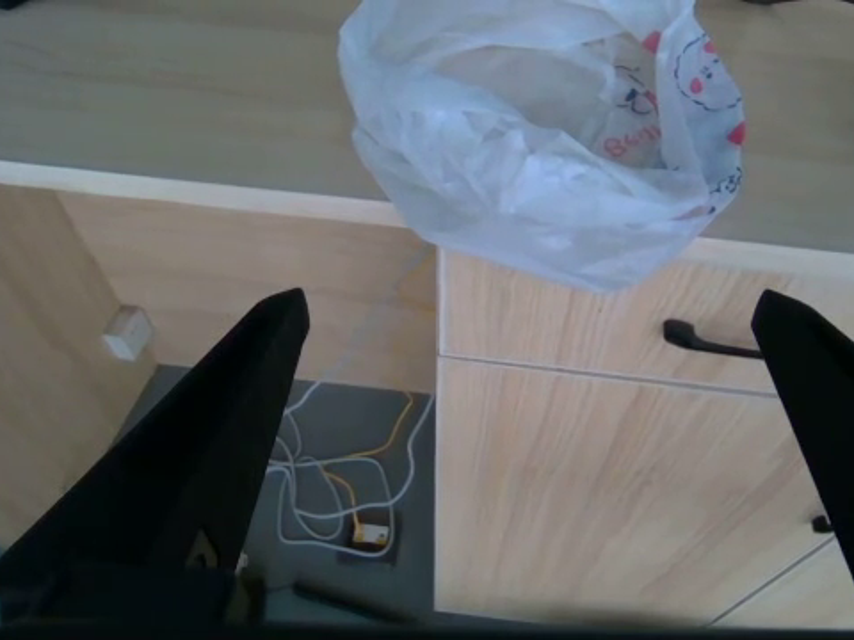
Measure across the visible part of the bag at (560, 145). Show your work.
Physical span ~ 24.5 cm
Opposite edges: (356, 145), (739, 145)
Apparent span = 739 - 356 = 383 px
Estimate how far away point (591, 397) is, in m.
0.483
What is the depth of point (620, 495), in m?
0.611
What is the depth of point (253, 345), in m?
0.103
